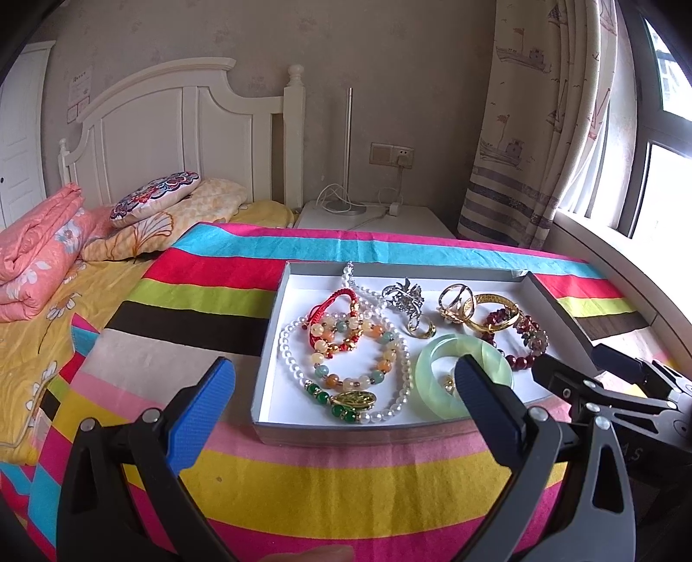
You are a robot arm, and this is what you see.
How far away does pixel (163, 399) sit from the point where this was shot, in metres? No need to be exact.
0.15 metres
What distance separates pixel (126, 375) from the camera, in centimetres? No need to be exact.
16 centimetres
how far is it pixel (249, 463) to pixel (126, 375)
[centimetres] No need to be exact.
13 centimetres
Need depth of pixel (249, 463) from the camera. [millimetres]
123 millimetres
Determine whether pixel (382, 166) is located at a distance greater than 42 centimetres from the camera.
yes
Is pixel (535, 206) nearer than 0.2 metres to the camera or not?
no
